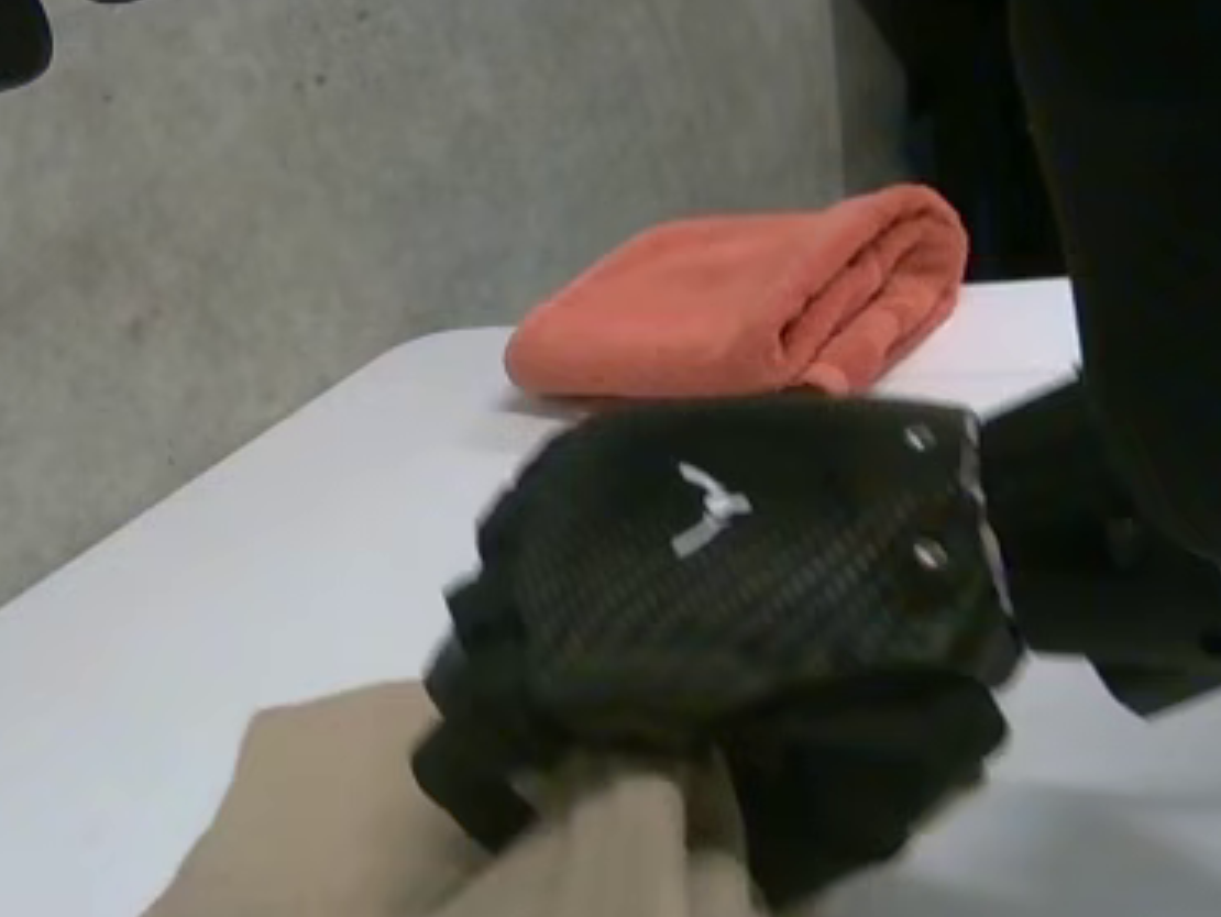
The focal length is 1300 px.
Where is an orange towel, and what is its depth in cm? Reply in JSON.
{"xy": [744, 301], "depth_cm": 64.5}
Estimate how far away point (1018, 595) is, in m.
0.252
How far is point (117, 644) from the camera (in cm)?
64.1
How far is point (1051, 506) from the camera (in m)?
0.250
